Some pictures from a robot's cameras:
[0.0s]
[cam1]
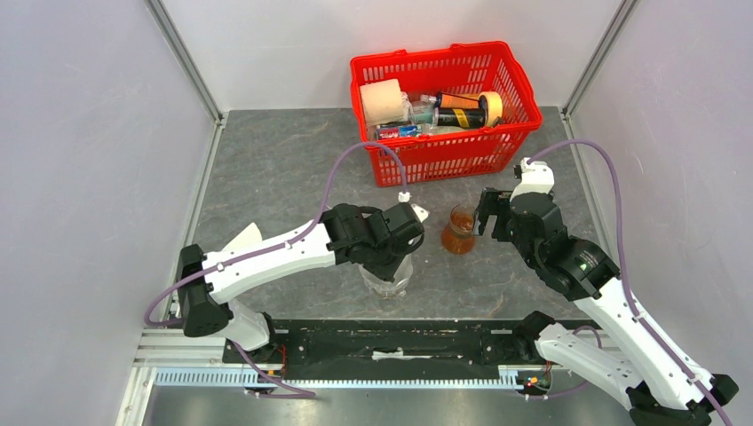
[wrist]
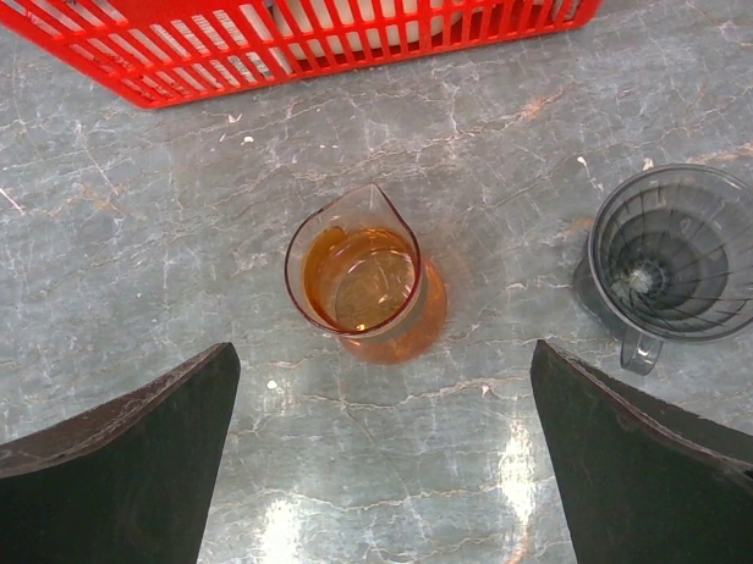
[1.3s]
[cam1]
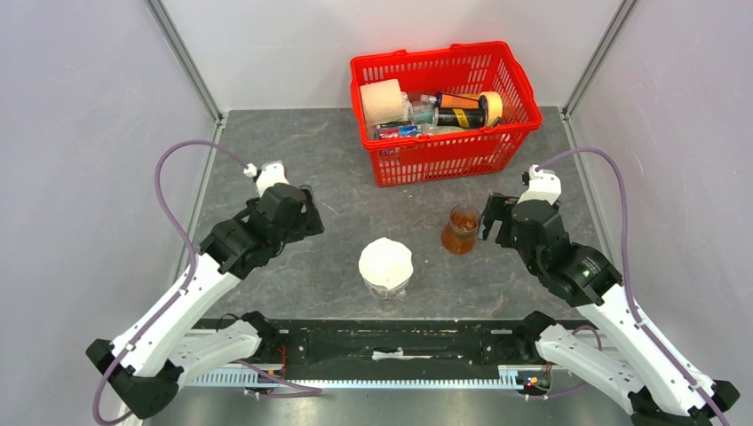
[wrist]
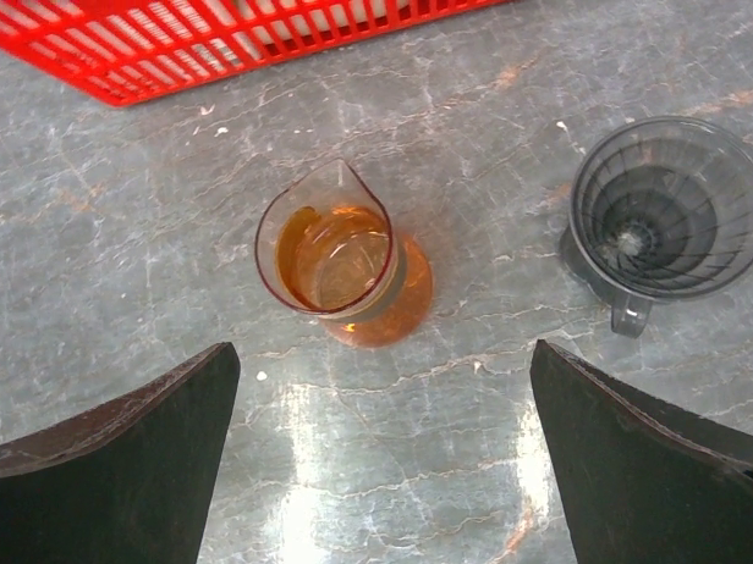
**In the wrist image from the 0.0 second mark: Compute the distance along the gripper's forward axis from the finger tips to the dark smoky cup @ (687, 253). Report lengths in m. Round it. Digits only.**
0.16

